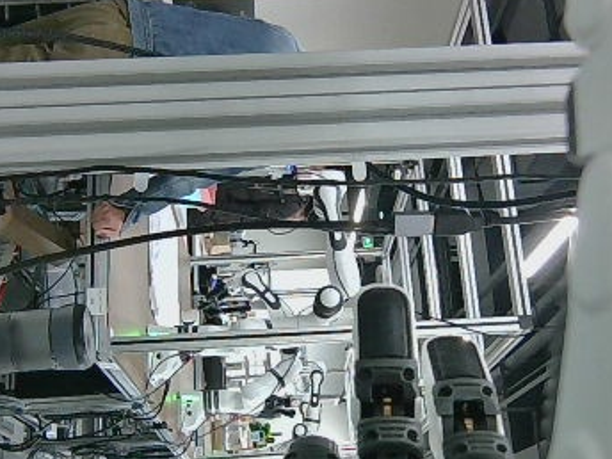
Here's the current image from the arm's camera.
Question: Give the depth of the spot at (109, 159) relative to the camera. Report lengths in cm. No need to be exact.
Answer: The camera is separated from the spot at (109, 159) by 47 cm.

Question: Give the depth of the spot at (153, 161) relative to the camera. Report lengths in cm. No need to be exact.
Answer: The camera is separated from the spot at (153, 161) by 47 cm.

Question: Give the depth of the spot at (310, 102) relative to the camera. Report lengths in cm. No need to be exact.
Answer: The camera is separated from the spot at (310, 102) by 48 cm.

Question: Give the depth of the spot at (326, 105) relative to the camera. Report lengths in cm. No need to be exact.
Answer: The camera is separated from the spot at (326, 105) by 47 cm.

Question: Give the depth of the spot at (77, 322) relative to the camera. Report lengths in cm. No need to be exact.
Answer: The camera is separated from the spot at (77, 322) by 89 cm.

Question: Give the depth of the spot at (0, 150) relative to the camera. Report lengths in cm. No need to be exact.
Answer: The camera is separated from the spot at (0, 150) by 46 cm.

